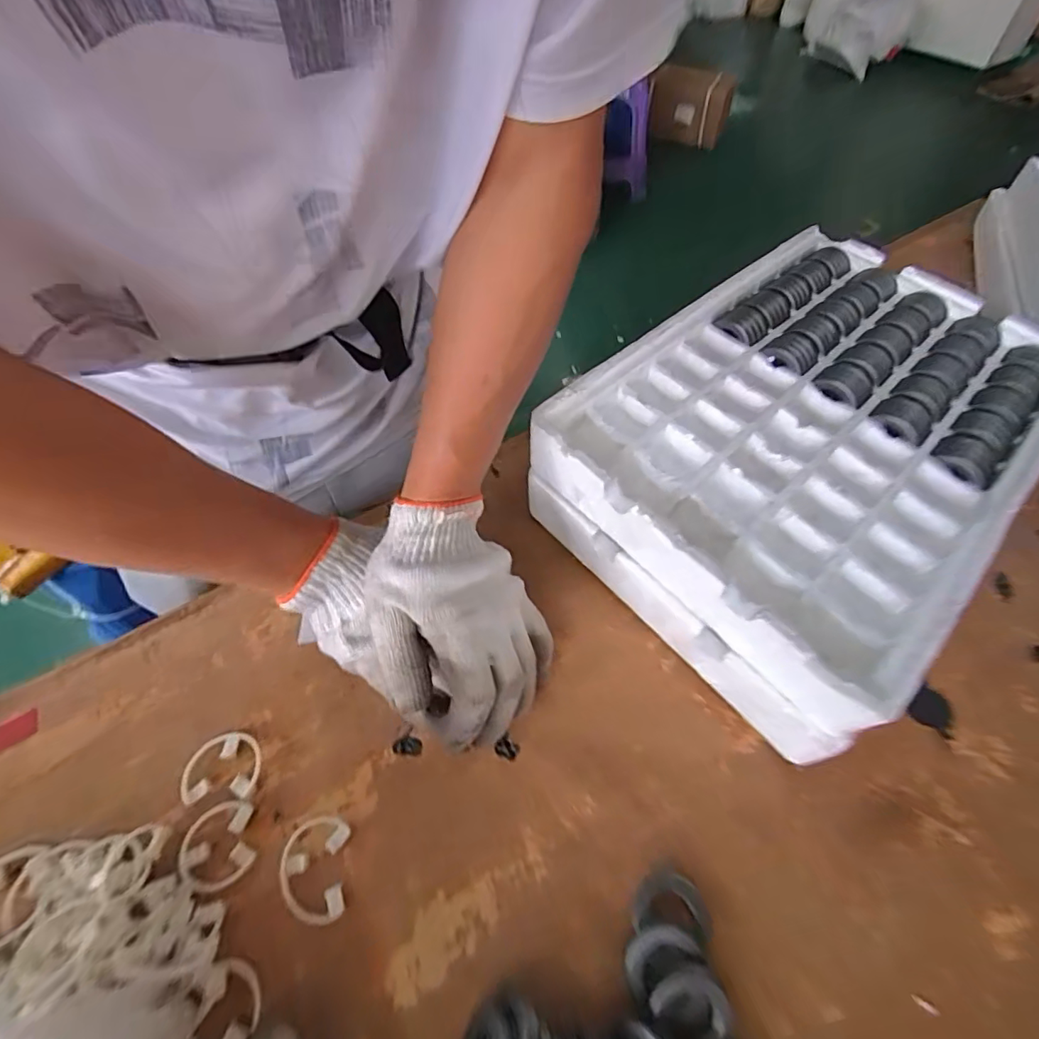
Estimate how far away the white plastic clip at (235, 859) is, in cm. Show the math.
Edge pixels: (217, 802), (217, 893)
Actual span ≈ 5.5 cm
Span in pixels = 893 - 802 = 91 px
Focal length ≈ 520 px
Depth = focal length × actual span / span in pixels = 520 × 5.5 / 91 = 31.4 cm
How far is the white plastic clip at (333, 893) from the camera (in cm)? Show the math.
Edge pixels: (319, 815), (310, 926)
Actual span ≈ 6.6 cm
Span in pixels = √((319 - 310)² + (926 - 815)²) = 111 px
Depth = focal length × actual span / span in pixels = 520 × 6.6 / 111 = 30.9 cm
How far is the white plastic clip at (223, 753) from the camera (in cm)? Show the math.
Edge pixels: (182, 770), (261, 770)
Actual span ≈ 5.2 cm
Span in pixels = 261 - 182 = 79 px
Depth = focal length × actual span / span in pixels = 520 × 5.2 / 79 = 34.2 cm
